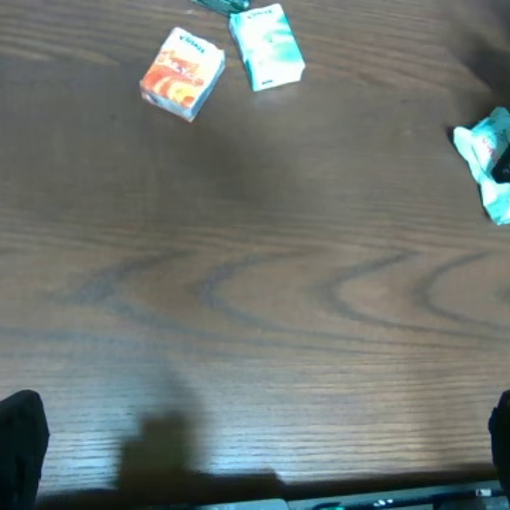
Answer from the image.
(1) Compute the up-down displacement of the orange box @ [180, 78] from the gripper's pointing axis in the tool frame. No need to be exact. Spell it out.
Solution: three centimetres up
(2) Is the orange box found on the right side of the jaws from the camera's view?
Solution: no
(3) depth of the tissue pack @ [258, 26]
No need to be exact. Spell it out.
Solution: forty-four centimetres
(4) Is the closest approach of the TCP's axis to the tissue pack @ [258, 26] within 5 centimetres?
Solution: no
(5) At what distance from the camera does the orange box appear? No need to be exact. Spell it out.
Solution: forty-one centimetres
